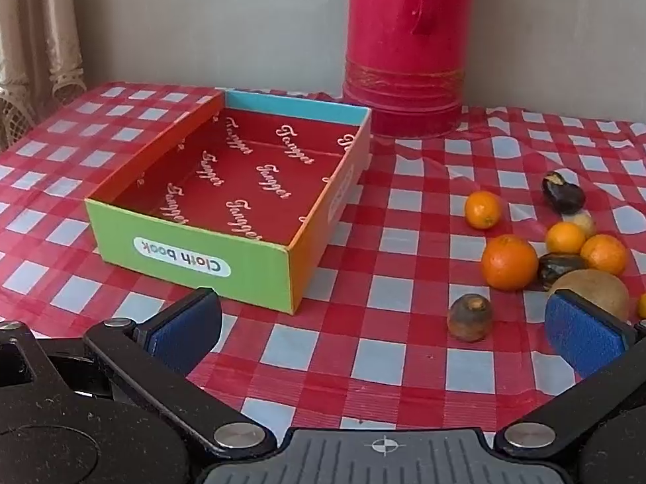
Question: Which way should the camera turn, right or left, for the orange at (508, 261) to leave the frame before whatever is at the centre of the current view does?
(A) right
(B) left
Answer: B

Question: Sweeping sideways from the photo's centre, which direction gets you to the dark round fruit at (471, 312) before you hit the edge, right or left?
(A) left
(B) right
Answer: B

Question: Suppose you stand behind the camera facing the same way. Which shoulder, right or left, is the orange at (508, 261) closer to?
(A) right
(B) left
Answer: A

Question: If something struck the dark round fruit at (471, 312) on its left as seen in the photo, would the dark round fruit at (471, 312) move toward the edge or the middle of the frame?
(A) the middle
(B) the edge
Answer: B

